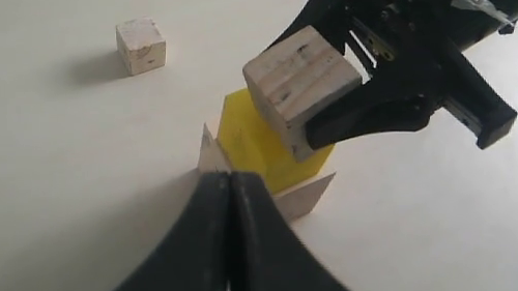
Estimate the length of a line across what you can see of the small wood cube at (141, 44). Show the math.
Real size ≈ 5.4 cm
Edge pixels: (133, 19), (149, 69)
Apparent size = sqrt((149 - 133)^2 + (69 - 19)^2) = 52 px
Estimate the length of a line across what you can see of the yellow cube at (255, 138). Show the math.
Real size ≈ 8.2 cm
Edge pixels: (221, 116), (312, 175)
Apparent size = sqrt((312 - 221)^2 + (175 - 116)^2) = 108 px
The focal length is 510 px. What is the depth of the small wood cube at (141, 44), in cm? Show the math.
Distance from the camera = focal length * real size / apparent size = 510 * 5.4 / 52 = 53.0 cm
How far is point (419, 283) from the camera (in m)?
0.432
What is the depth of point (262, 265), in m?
0.078
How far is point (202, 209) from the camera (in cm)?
9.6
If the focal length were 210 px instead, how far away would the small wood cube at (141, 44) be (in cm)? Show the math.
Distance from the camera = focal length * real size / apparent size = 210 * 5.4 / 52 = 21.8 cm
